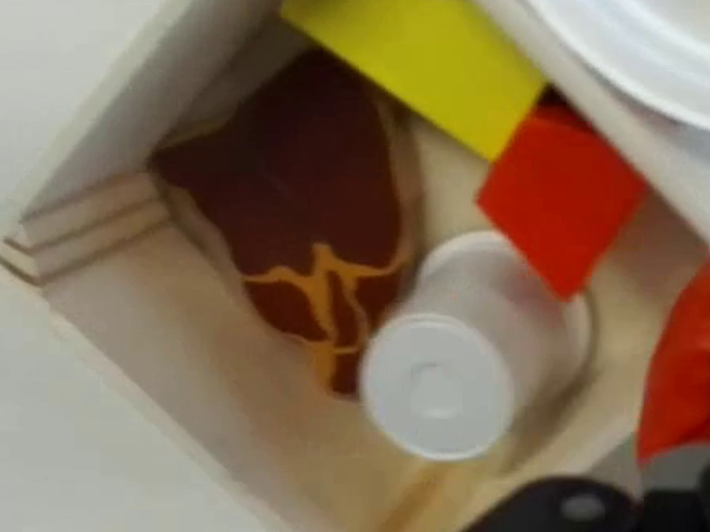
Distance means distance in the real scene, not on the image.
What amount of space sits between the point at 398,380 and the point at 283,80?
0.080 meters

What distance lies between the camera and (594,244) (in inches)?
10.17

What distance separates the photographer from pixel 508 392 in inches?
10.73

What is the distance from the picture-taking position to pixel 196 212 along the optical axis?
318mm

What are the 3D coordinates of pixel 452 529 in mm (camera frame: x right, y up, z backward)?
(24, -65, -293)

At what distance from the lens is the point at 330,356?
1.045 feet

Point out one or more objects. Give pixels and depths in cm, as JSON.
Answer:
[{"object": "wooden box", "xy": [181, 354], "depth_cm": 30.4}]

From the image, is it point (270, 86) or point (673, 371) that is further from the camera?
point (270, 86)

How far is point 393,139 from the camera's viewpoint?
298mm

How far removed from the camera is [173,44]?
0.880 ft

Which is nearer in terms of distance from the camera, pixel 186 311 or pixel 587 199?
pixel 587 199

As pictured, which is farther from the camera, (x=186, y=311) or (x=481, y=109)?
(x=186, y=311)

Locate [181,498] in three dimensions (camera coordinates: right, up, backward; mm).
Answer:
(-51, -72, -387)

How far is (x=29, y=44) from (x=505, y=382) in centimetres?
16.5

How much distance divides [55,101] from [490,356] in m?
0.151

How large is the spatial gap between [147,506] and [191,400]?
0.106m

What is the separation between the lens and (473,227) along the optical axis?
0.302m

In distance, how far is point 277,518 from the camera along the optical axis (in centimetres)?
29.4
